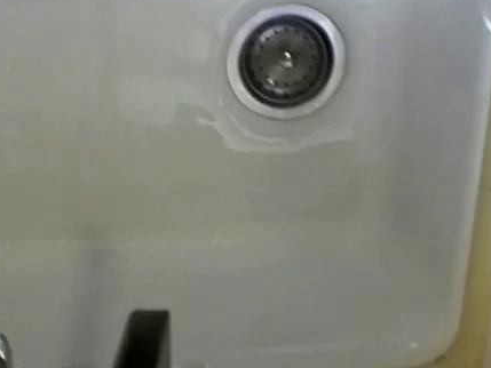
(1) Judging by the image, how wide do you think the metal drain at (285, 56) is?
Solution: 4.0 inches.
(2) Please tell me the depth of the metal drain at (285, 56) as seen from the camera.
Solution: 29.7 inches.
